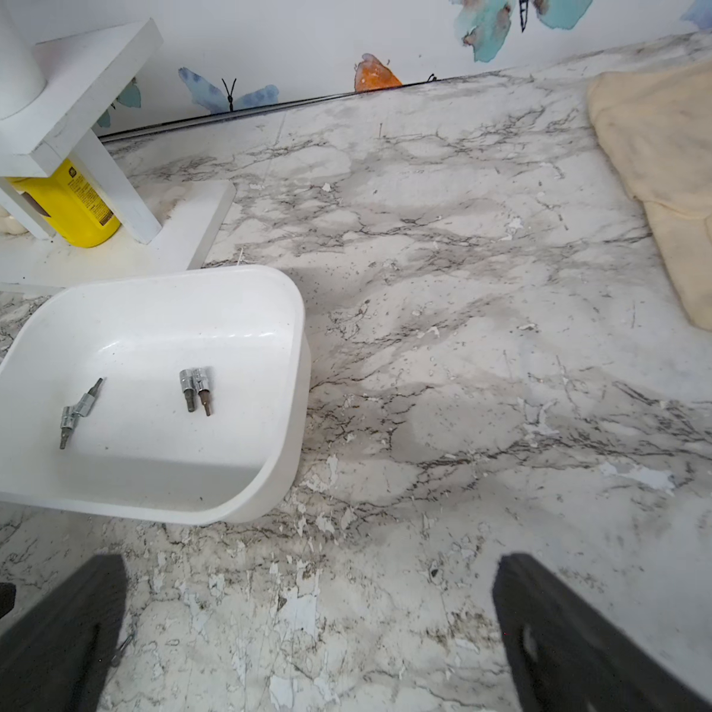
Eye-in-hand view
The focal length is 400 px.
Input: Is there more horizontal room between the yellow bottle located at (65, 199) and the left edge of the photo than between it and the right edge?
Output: no
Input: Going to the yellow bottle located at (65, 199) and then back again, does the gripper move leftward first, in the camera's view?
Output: yes
